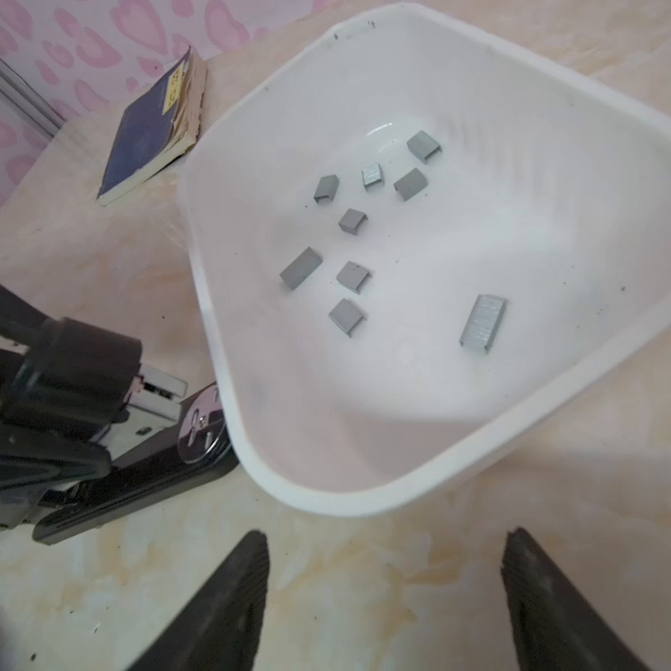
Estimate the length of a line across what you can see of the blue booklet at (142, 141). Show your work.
Actual size ≈ 15.6 cm
Edge pixels: (101, 179), (205, 85)
Size in the image = √((205 − 101)² + (179 − 85)²) = 140 px
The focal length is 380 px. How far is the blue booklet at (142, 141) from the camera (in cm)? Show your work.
Distance = focal length × actual size ÷ size in the image = 380 × 15.6 ÷ 140 = 42.3 cm
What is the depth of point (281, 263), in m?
0.25
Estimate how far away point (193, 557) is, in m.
0.18
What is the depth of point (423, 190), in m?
0.23
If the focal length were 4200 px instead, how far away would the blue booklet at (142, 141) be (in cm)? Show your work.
Distance = focal length × actual size ÷ size in the image = 4200 × 15.6 ÷ 140 = 468.0 cm
